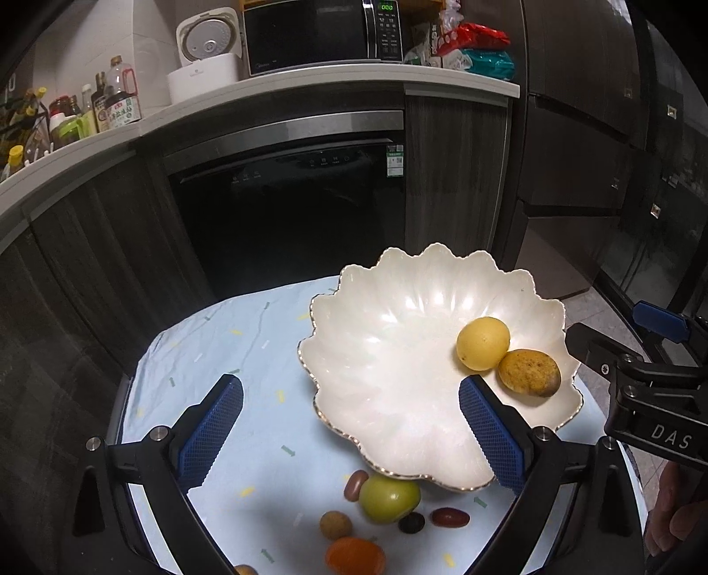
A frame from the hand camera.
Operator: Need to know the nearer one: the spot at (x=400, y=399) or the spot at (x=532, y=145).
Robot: Looking at the spot at (x=400, y=399) and the spot at (x=532, y=145), the camera sits closer to the spot at (x=400, y=399).
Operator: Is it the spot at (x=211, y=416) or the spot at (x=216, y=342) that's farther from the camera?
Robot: In terms of distance to the camera, between the spot at (x=211, y=416) and the spot at (x=216, y=342) the larger belongs to the spot at (x=216, y=342).
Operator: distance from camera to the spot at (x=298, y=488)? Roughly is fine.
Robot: The distance from the camera to the spot at (x=298, y=488) is 8 inches.
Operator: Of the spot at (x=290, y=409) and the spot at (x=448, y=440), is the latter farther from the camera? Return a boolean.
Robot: false
